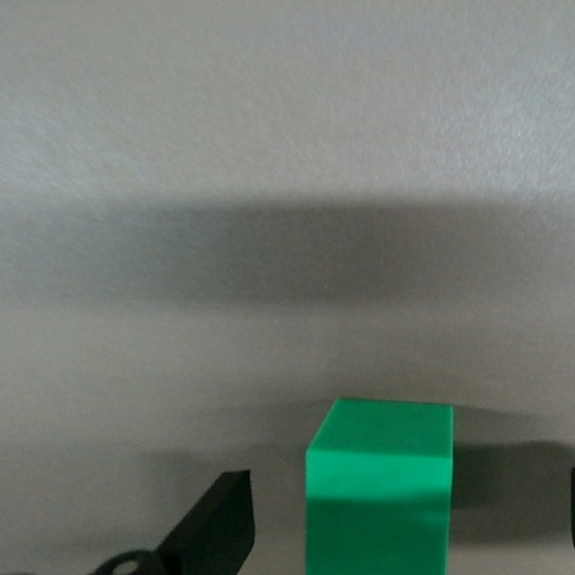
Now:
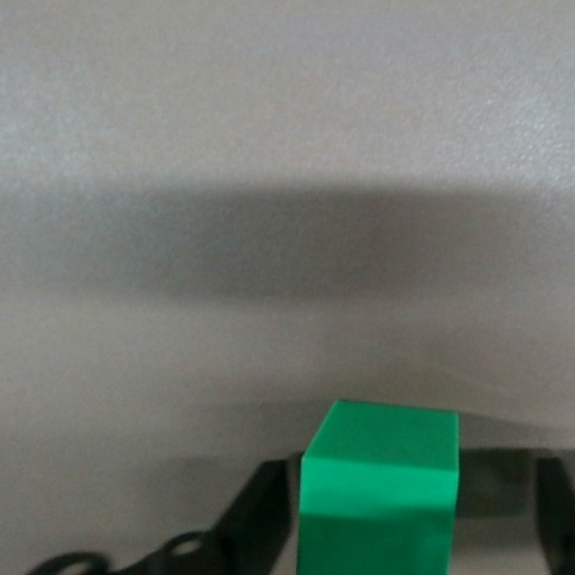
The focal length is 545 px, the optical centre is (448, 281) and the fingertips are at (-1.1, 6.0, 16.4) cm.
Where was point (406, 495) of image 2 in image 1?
[406, 480]
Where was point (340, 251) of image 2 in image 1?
[335, 259]
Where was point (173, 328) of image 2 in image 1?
[181, 337]
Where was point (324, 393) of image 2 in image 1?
[326, 392]
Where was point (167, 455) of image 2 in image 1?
[178, 455]
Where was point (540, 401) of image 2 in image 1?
[530, 391]
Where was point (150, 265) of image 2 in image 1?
[158, 278]
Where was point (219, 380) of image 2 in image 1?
[227, 384]
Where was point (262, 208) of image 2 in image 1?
[261, 220]
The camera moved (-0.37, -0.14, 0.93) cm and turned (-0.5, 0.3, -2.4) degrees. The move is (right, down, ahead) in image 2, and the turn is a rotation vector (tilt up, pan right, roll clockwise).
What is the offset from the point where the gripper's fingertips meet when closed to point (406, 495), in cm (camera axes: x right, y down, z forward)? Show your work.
In image 1: (406, 480)
Lens distortion: small
Corrected for the turn = (406, 480) rotated by (0.5, -0.3, 2.4) degrees = (395, 473)
Disparity in y = 473 - 495 = -22 px
Pixels from centre = 473 - 281 = 192 px
Depth = (focal length * move down - pixels from centre * move ahead) / disparity = (545 * (-0.14) - 192 * 0.93) / (-22) = (-76.3 - 178.56) / (-22) = -254.86 / (-22) = 11.6 cm
Right of the camera = (x - centre x) * depth / focal length = (406 - 448) * 11.6 / 545 = -0.9 cm
Down from the camera = (y - centre y) * depth / focal length = (495 - 281) * 11.6 / 545 = 4.6 cm
Offset = (right, down, depth) - fingertips = (-0.9, 4.6, 11.6) - (-1.1, 6.0, 16.4) = (0.2, -1.4, -4.8) cm
Would the fingertips close on that exact spot? no
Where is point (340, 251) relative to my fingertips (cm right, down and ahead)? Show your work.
In image 1: (335, 259)
Lens distortion: small
Corrected for the turn = (335, 259) rotated by (0.5, -0.3, 2.4) degrees = (333, 249)
Disparity in x = 333 - 340 = -7 px, too small to triangulate
Estimated depth ~ 14.7 cm
Right of the camera = (x - centre x) * depth / focal length = (340 - 448) * 14.7 / 545 = -2.9 cm
Down from the camera = (y - centre y) * depth / focal length = (251 - 281) * 14.7 / 545 = -0.8 cm
Offset = (right, down, depth) - fingertips = (-2.9, -0.8, 14.7) - (-1.1, 6.0, 16.4) = (-1.8, -6.8, -1.7) cm
Would the fingertips close on that exact spot? no
